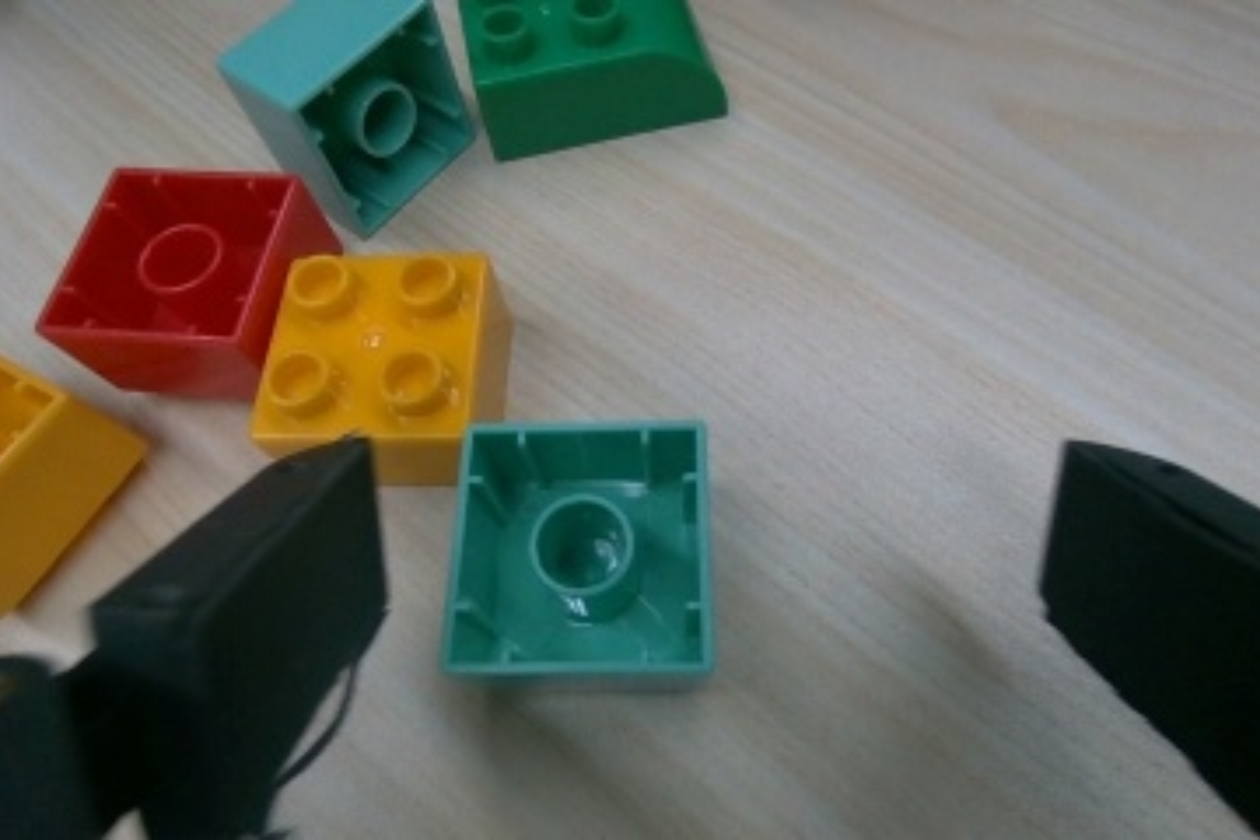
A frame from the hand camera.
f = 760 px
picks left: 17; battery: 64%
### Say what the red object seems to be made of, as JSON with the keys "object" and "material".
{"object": "red brick", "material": "plastic"}

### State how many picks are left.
There are 17 picks left.

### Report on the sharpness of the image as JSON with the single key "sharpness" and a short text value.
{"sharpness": "somewhat soft and slightly blurry"}

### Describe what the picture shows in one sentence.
Several colourful toy building bricks lie scattered on a pale wood-grain surface, with two dark gripper fingers at the sides.

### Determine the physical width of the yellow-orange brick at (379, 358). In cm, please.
About 3.5 centimetres

